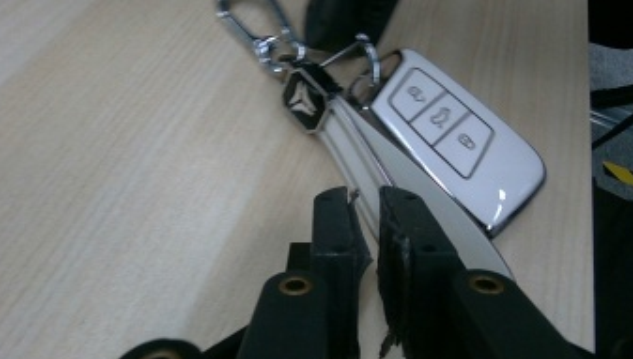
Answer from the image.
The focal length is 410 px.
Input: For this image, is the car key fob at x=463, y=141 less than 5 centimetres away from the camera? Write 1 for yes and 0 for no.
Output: 0
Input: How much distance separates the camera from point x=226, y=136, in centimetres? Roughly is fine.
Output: 13
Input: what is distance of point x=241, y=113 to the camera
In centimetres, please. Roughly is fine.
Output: 13
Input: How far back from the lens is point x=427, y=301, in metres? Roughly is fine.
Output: 0.07
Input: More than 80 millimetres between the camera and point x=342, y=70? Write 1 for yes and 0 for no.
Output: 1
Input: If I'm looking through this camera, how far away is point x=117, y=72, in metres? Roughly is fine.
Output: 0.13
